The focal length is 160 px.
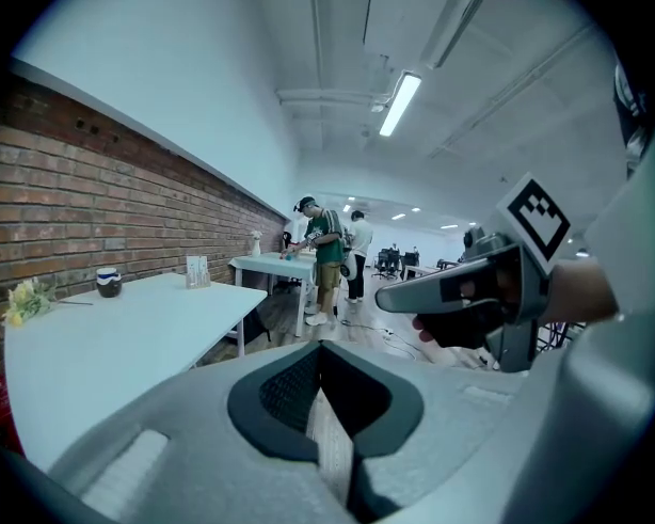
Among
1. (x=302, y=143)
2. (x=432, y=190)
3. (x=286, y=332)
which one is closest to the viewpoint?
(x=286, y=332)

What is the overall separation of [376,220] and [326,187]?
2.386m

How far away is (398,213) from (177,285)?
5328 millimetres

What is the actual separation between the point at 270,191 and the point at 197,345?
200.2 centimetres

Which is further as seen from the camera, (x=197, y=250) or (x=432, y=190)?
(x=432, y=190)

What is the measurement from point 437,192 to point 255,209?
384.5 cm

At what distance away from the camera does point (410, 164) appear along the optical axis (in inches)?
121.60

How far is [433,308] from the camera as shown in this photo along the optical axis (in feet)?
0.384

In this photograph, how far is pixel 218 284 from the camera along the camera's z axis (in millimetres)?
659

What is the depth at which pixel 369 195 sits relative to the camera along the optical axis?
3181 millimetres

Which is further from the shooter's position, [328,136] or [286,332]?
[328,136]

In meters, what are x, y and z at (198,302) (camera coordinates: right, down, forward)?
(-0.433, 0.138, 0.447)

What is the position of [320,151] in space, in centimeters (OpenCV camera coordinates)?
(-13.7, -236.3, 302.5)

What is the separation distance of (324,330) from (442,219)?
5.183 meters

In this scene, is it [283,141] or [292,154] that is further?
[292,154]

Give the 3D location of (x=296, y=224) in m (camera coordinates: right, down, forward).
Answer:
(-0.659, -0.788, 3.292)

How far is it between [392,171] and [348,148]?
106.0 centimetres

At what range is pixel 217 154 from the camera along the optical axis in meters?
0.835

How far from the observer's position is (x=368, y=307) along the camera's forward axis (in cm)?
275.5

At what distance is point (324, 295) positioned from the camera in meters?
1.923

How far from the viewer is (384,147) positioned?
302.6 cm

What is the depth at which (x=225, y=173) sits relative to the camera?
0.980m

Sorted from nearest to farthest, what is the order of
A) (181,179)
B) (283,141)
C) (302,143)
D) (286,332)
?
(181,179) → (286,332) → (283,141) → (302,143)
